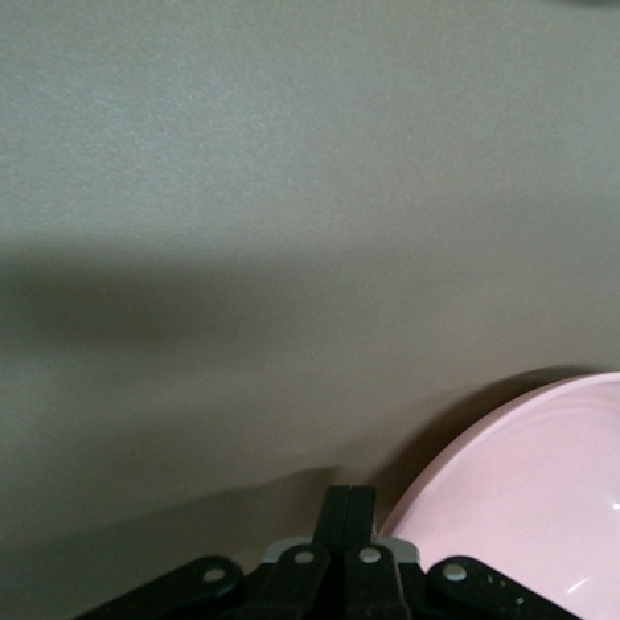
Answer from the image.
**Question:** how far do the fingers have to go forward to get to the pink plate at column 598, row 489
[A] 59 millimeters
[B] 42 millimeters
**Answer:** [A] 59 millimeters

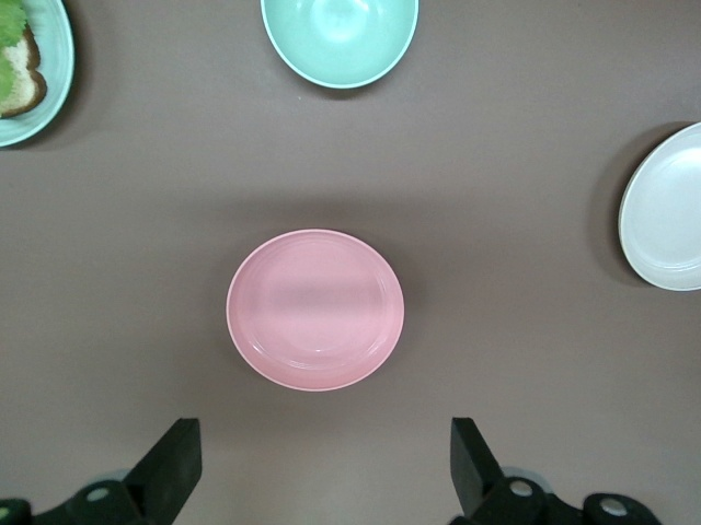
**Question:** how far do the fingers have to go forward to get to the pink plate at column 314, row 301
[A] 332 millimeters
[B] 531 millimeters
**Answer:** [A] 332 millimeters

